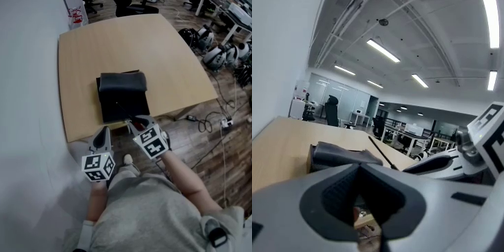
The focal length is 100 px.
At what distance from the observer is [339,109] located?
13.859ft

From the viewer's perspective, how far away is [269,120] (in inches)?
20.64

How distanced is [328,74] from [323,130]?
3942 mm

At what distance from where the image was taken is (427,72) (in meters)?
3.891

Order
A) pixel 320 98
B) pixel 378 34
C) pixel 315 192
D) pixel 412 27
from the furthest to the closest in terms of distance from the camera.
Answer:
1. pixel 320 98
2. pixel 378 34
3. pixel 412 27
4. pixel 315 192

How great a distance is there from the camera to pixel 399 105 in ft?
15.961

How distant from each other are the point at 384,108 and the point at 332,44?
337.6 centimetres

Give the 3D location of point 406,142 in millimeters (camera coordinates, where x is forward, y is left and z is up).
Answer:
(3064, -834, -474)

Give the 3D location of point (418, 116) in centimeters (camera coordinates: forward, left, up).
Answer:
(489.7, -194.9, 44.7)

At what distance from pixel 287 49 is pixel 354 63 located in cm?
433.6

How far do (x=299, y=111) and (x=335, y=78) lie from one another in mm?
2852

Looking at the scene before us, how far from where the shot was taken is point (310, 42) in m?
1.369

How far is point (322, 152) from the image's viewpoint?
30.7cm

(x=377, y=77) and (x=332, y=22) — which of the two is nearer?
(x=332, y=22)

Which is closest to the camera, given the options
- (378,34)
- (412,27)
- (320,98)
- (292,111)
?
(292,111)

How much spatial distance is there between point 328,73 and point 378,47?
2.596m

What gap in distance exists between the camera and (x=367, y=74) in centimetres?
441.6

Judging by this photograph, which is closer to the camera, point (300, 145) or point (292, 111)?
point (300, 145)

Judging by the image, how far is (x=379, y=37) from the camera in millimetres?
2534

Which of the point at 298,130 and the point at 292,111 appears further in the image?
the point at 292,111

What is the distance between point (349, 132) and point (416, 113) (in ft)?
14.564

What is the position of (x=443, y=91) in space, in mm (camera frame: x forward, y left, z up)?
(4619, -3233, 1553)

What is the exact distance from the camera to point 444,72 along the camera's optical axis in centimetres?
350.1
